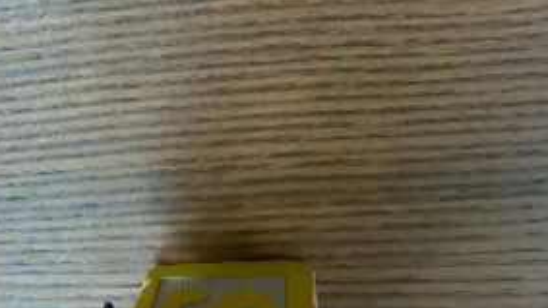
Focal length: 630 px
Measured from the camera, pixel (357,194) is 108 mm away.
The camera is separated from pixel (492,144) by 103 mm.
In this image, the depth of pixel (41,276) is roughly 120 mm.
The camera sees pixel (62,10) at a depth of 97 mm.
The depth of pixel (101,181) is 110 mm.
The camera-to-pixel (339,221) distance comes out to 111 mm.
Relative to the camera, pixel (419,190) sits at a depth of 108 mm.
